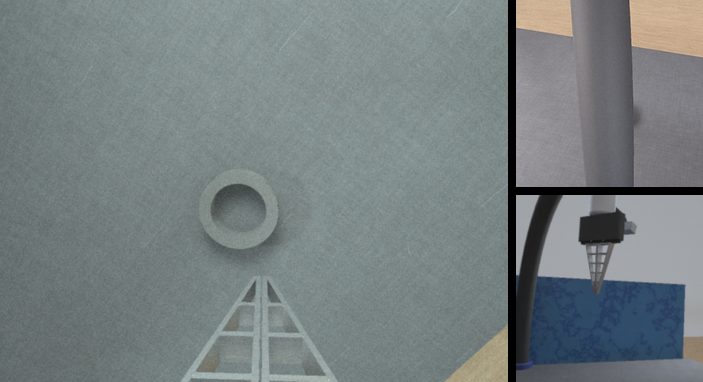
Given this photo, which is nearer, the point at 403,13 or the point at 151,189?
the point at 403,13

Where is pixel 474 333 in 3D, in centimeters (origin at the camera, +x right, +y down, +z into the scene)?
(32.3, 20.7, 46.3)

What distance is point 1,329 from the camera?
530mm

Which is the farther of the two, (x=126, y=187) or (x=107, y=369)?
(x=107, y=369)

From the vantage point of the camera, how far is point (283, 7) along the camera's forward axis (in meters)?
0.392

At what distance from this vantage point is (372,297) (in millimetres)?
464

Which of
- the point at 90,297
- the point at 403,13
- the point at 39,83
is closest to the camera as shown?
the point at 403,13

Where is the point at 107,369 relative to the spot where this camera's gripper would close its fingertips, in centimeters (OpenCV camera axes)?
(-25.0, 24.9, 36.0)

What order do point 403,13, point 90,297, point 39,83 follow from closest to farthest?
point 403,13 < point 39,83 < point 90,297

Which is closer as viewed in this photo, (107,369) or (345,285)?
(345,285)

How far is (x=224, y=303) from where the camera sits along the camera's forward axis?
485 mm

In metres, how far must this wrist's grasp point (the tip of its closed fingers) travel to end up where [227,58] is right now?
0.328

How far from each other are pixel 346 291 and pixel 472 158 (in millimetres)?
247

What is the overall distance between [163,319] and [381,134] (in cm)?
42.3

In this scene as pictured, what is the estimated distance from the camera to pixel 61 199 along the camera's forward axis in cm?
47.1

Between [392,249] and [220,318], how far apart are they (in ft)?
0.908

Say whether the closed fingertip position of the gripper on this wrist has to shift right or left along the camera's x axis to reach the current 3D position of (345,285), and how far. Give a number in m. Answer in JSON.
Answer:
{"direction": "right", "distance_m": 0.130}

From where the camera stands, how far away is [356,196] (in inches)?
17.10

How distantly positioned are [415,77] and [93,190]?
464 millimetres

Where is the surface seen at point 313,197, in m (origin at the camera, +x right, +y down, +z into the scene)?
(0.083, 0.009, 0.439)

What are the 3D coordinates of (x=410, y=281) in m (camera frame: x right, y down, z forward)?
(0.224, 0.129, 0.454)

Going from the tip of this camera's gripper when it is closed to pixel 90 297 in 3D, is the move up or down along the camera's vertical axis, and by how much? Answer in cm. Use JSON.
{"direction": "down", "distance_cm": 12.0}

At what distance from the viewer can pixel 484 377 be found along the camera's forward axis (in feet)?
3.816

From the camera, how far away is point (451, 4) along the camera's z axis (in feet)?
1.236

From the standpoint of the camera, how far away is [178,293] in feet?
1.602

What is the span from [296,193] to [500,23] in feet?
1.038

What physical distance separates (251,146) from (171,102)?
0.122 m
